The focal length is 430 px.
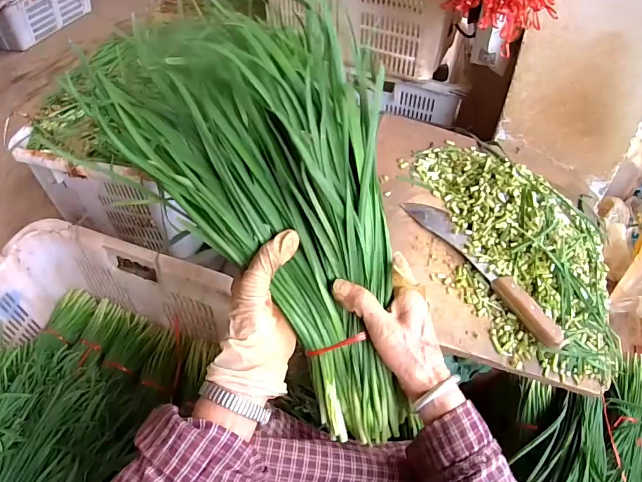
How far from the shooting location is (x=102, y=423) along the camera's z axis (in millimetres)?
518

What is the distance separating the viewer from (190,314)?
0.68 metres

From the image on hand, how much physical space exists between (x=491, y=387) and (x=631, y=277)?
48.3 centimetres

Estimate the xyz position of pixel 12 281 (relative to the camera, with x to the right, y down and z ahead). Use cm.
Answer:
(-53.0, 6.4, 60.7)

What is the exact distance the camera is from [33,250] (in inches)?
24.90

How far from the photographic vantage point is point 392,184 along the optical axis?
2.168 feet

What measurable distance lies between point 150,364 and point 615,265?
116.5 centimetres

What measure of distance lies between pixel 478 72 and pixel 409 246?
2.095ft

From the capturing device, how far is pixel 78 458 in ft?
1.56

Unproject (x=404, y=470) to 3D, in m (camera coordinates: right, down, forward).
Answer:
(0.091, 0.221, 0.380)

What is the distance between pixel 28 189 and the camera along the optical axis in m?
1.21

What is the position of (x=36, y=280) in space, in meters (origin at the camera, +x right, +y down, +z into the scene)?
(-0.508, 0.066, 0.653)

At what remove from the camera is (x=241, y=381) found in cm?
33.1

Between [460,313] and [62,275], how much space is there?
68.4 centimetres

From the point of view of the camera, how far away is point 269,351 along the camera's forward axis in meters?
0.35

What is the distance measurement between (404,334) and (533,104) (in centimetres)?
60.3

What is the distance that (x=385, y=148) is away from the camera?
719 millimetres
